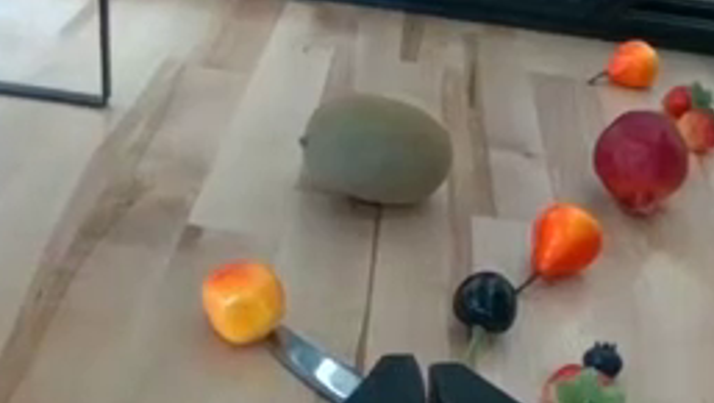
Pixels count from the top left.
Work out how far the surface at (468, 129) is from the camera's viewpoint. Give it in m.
About 0.530 m from the camera.
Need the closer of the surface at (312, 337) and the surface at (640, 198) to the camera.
The surface at (312, 337), it seems.
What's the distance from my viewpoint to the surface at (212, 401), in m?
Somewhere near 0.315 m.
